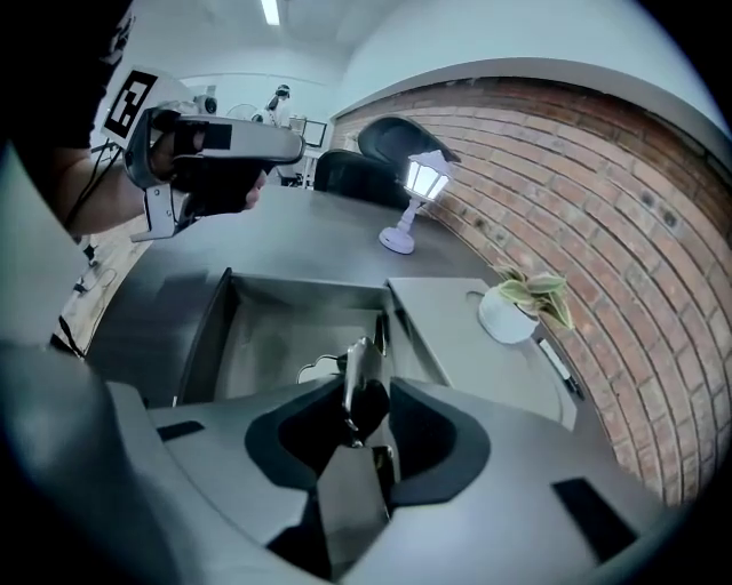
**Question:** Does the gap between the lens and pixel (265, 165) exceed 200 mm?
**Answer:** no

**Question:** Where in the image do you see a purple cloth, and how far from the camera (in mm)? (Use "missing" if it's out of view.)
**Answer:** missing

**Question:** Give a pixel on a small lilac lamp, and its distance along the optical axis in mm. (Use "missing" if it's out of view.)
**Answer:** (398, 239), 320 mm

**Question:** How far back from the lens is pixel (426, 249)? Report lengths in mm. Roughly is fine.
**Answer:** 386 mm

